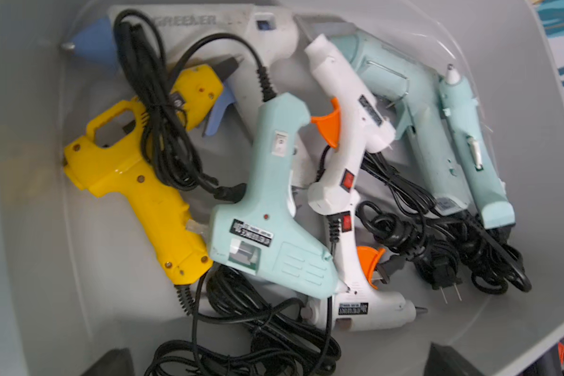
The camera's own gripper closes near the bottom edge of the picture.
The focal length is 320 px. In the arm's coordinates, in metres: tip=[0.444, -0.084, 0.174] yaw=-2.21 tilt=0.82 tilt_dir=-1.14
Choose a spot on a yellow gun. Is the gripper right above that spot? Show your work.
Yellow gun: pixel (104, 171)
Spot straight below the gripper: (186, 305)
Error right in the image ≈ -0.055 m
Error up in the image ≈ 0.076 m
Image right, in the arm's axes = (cos(yaw), sin(yaw)) = (cos(-2.21), sin(-2.21)) = (-0.597, -0.803)
Image up, in the arm's axes = (-sin(yaw), cos(yaw)) = (0.803, -0.597)
Move = error right × image right + error up × image up = -0.055 × (-0.597, -0.803) + 0.076 × (0.803, -0.597) = (0.094, -0.001) m
Target = tip + move = (0.444, -0.084) + (0.094, -0.001) = (0.538, -0.085) m
Length of the move = √(0.094² + (-0.001)²) = 0.094 m
Lined up (within 0.02 m)? 0.094 ≥ 0.02, so no
